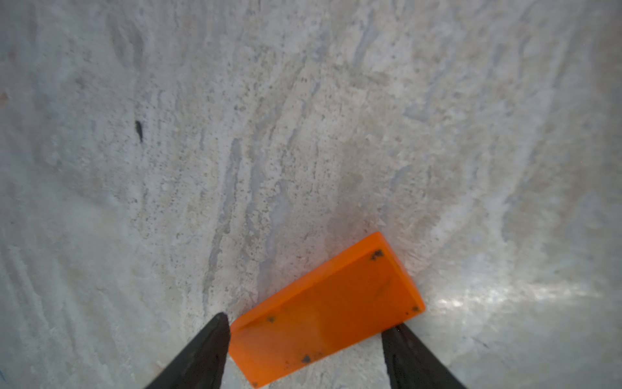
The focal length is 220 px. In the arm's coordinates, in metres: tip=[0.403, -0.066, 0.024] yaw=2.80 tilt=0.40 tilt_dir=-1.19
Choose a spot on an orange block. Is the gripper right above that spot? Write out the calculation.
Orange block: pixel (323, 313)
Where the gripper would land: (306, 321)
Gap right in the picture ~ 0.008 m
Gap up in the picture ~ 0.009 m
Picture right, in the arm's axes = (cos(yaw), sin(yaw)) = (cos(2.80), sin(2.80)) = (-0.942, 0.335)
Picture up, in the arm's axes = (-sin(yaw), cos(yaw)) = (-0.335, -0.942)
Move = gap right * picture right + gap up * picture up = 0.008 * (-0.942, 0.335) + 0.009 * (-0.335, -0.942) = (-0.011, -0.006) m
Target = tip + move = (0.403, -0.066) + (-0.011, -0.006) = (0.392, -0.072) m
Length of the move = sqrt((-0.011)**2 + (-0.006)**2) = 0.013 m
Lined up (within 0.02 m)? 0.013 < 0.02, so yes
